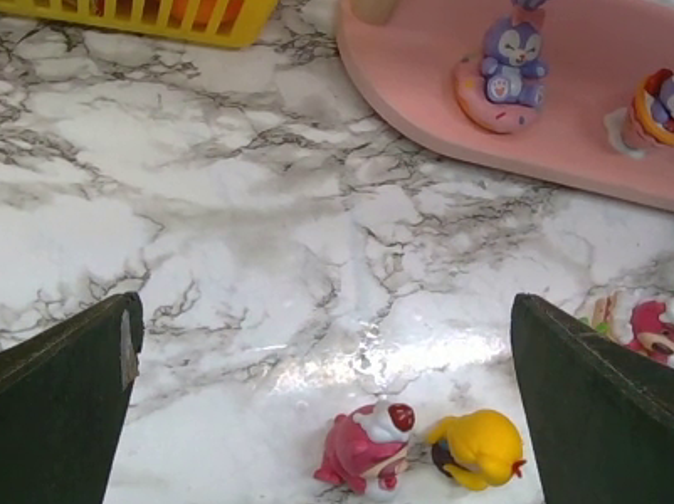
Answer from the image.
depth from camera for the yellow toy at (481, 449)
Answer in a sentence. From the viewpoint of this photo, the yellow toy at (481, 449) is 31.9 centimetres away.
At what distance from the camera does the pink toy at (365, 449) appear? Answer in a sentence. Relative to the camera, the pink toy at (365, 449) sits at a depth of 30.1 centimetres.
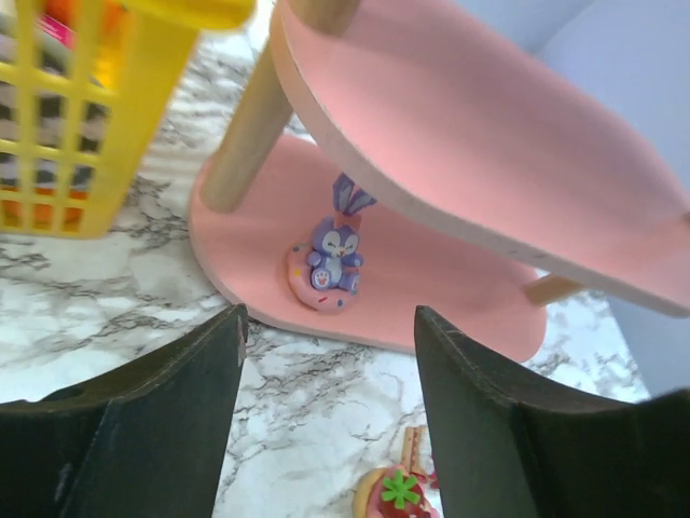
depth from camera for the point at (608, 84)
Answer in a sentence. From the viewpoint of this photo, the point at (608, 84) is 65.5 centimetres away.
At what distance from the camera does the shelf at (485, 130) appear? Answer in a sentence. Relative to the camera, the shelf at (485, 130) sits at a depth of 23.0 centimetres.
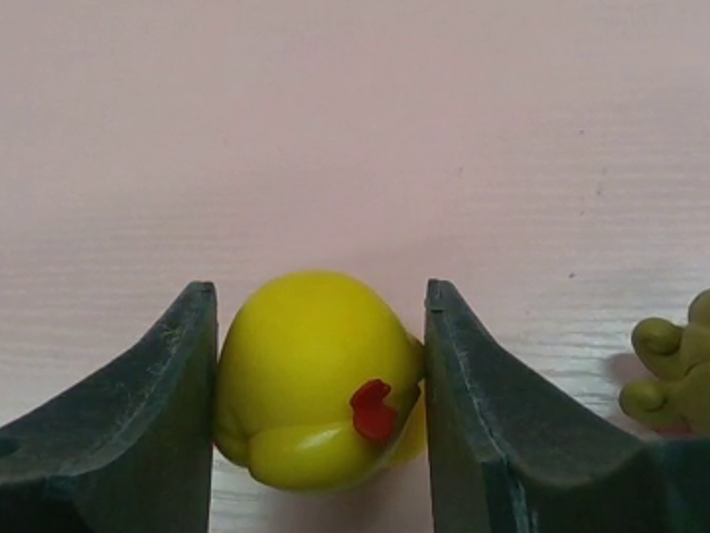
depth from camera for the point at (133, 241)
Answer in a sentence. From the viewpoint of this photo, the point at (133, 241) is 19.5 centimetres away.
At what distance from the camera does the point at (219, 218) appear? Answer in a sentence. Relative to the camera, the point at (219, 218) sits at a depth of 19.5 centimetres.
